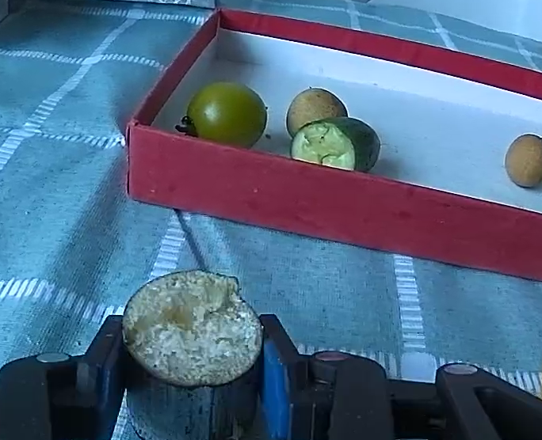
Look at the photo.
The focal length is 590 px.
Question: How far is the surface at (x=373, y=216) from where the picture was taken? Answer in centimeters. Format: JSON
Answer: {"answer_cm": 22.6}

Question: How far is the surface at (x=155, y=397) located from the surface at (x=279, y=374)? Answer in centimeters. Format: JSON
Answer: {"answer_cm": 3.3}

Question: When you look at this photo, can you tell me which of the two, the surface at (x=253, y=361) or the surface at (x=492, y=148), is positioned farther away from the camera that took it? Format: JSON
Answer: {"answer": "surface at (x=492, y=148)"}

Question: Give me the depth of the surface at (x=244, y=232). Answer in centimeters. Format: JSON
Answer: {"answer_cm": 23.5}

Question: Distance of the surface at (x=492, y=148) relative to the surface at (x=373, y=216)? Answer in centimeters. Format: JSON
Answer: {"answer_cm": 14.8}

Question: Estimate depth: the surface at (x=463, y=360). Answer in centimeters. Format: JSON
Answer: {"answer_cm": 19.5}

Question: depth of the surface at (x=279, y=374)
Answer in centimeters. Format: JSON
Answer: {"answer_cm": 11.1}

